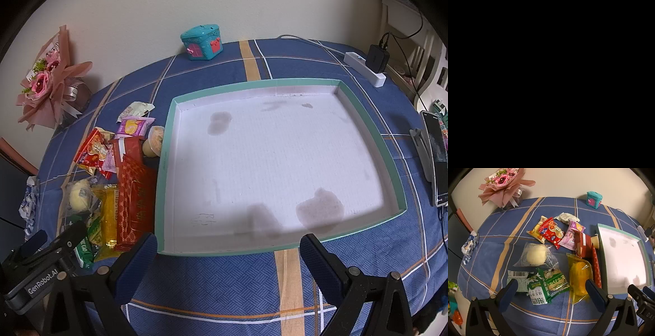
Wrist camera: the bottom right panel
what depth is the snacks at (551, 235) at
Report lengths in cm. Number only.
22.2

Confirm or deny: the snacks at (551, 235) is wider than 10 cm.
no

